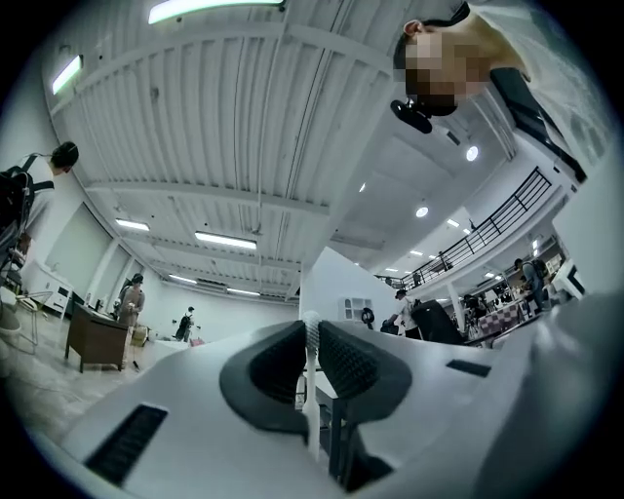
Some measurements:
distance camera to the spot at pixel (193, 230): 2.67 m
closer: the spot at pixel (241, 214) or the spot at pixel (278, 298): the spot at pixel (241, 214)
the spot at pixel (286, 147) camera distance: 1.51 m
closer: the spot at pixel (329, 267) or the spot at pixel (331, 182): the spot at pixel (331, 182)
the spot at pixel (278, 298) / the spot at pixel (241, 214) distance: 4.14 m
